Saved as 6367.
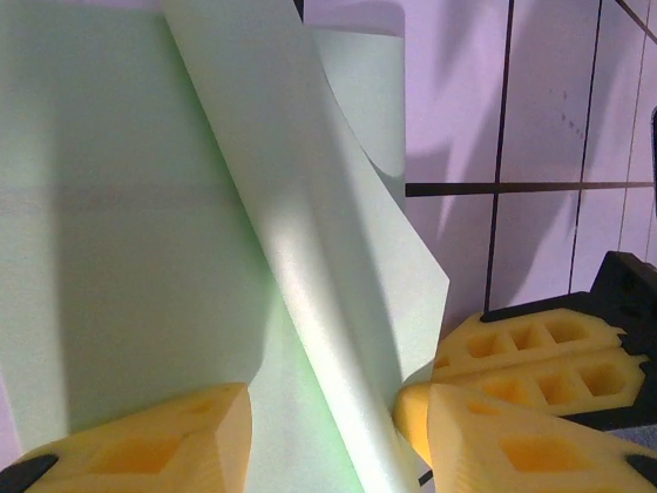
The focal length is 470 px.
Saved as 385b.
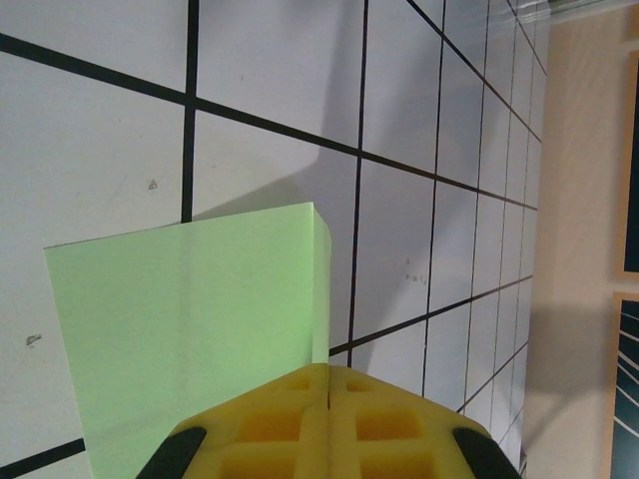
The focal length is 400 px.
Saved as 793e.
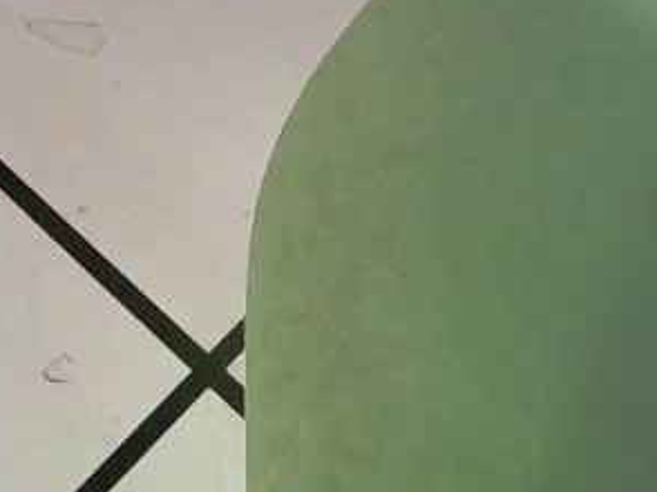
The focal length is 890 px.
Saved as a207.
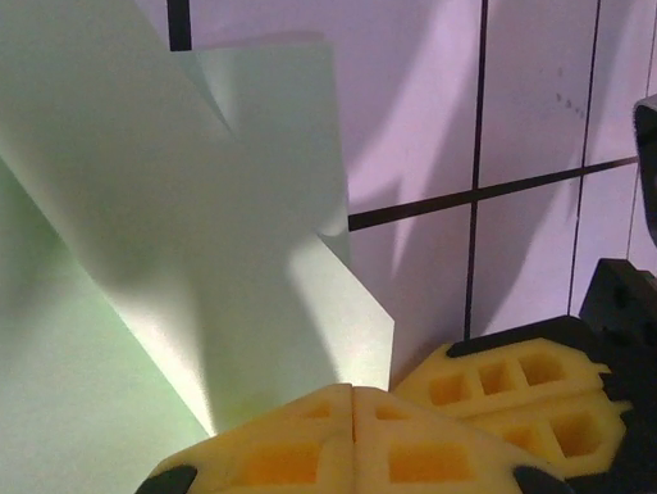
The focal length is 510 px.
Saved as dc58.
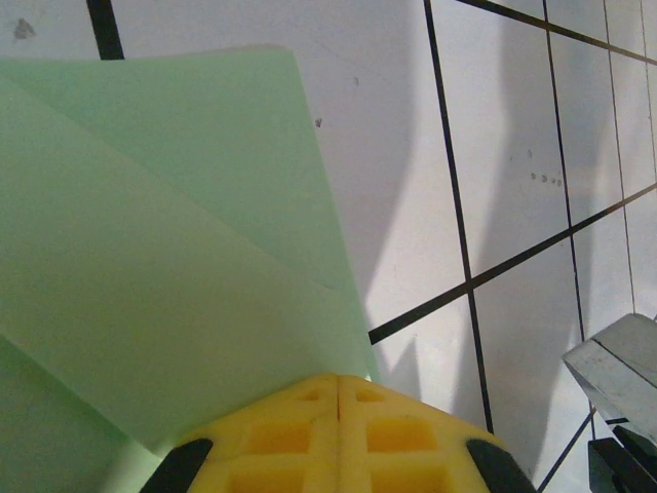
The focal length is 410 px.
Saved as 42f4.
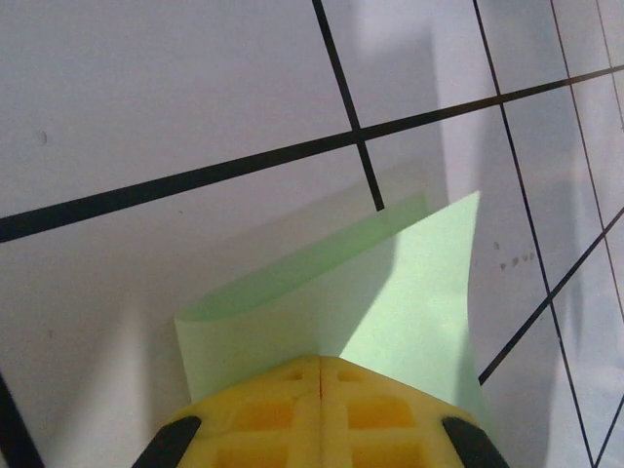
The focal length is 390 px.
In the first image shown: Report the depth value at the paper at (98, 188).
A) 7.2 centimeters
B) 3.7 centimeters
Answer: A) 7.2 centimeters
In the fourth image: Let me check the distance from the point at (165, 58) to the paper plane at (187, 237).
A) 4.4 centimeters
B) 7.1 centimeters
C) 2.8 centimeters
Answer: C) 2.8 centimeters
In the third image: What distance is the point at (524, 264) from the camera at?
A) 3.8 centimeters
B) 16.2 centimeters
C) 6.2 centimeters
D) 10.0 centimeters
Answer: B) 16.2 centimeters
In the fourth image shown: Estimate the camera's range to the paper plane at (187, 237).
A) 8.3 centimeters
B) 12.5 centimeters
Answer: A) 8.3 centimeters
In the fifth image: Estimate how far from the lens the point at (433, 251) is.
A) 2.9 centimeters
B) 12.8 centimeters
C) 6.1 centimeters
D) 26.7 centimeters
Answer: B) 12.8 centimeters
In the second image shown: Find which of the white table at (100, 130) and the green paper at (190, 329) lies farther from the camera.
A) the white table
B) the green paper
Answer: B) the green paper
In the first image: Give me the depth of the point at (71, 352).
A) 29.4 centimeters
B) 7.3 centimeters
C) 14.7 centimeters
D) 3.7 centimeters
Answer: B) 7.3 centimeters
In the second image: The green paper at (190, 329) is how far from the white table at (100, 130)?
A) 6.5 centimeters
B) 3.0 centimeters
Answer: A) 6.5 centimeters
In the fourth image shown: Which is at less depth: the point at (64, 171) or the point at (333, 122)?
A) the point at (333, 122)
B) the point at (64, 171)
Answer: B) the point at (64, 171)
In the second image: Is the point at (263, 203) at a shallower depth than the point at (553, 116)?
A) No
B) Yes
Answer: B) Yes
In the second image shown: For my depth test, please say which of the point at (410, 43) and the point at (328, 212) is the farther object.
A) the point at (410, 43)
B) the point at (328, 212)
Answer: A) the point at (410, 43)
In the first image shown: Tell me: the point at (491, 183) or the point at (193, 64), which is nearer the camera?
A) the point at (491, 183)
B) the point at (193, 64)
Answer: B) the point at (193, 64)
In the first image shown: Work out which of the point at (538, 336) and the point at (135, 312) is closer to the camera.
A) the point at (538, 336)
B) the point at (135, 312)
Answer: B) the point at (135, 312)
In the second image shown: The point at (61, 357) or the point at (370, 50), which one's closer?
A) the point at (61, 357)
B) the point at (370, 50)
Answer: A) the point at (61, 357)
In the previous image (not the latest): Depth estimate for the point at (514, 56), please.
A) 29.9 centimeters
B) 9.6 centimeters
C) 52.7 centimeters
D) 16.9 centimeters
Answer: D) 16.9 centimeters
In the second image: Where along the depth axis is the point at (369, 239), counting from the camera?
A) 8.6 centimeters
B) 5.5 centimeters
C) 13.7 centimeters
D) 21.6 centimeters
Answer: D) 21.6 centimeters
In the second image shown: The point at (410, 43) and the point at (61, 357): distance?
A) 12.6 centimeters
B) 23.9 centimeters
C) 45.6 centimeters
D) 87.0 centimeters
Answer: B) 23.9 centimeters
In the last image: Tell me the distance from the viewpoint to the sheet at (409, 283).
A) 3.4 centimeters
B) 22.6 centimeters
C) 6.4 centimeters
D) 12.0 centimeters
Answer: D) 12.0 centimeters
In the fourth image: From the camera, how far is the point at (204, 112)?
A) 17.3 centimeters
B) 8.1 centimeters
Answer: B) 8.1 centimeters
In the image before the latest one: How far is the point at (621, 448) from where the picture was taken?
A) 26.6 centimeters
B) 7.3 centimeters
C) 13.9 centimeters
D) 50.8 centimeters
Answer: C) 13.9 centimeters
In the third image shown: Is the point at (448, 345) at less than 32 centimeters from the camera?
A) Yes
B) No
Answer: A) Yes
